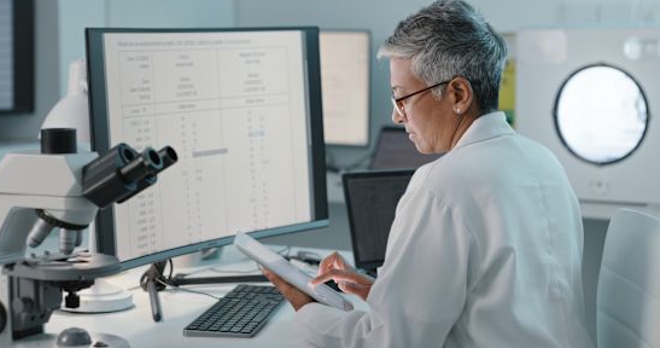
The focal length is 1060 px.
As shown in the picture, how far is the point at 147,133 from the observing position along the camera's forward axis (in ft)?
5.68

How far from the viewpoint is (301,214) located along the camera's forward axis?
79.7 inches

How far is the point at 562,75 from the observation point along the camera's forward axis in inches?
111

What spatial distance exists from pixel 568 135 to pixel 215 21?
1.60 meters

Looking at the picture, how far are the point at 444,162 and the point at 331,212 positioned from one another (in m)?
2.15

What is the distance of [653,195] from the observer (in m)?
2.73

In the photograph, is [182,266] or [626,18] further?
[626,18]

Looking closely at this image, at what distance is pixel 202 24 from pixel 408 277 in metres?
2.65

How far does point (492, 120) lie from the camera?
158 centimetres

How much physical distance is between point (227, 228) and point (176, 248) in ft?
0.43

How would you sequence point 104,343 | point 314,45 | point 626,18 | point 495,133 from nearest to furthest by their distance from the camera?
point 104,343 → point 495,133 → point 314,45 → point 626,18

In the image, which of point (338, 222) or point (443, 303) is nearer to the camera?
point (443, 303)

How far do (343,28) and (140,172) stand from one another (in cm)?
251

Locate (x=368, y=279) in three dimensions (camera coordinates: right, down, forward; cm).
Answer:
(6, 18, 175)

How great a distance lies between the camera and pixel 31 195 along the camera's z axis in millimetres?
1310

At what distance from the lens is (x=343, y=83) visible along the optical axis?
363 centimetres

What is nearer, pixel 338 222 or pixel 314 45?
pixel 314 45

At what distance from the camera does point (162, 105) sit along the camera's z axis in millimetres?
1758

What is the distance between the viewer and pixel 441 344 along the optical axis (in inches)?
57.8

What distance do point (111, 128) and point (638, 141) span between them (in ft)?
5.07

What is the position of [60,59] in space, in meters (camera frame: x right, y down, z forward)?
(-0.92, -0.39, 3.63)

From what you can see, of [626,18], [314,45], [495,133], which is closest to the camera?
[495,133]

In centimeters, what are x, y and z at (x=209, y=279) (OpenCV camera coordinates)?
(-22, 19, 195)
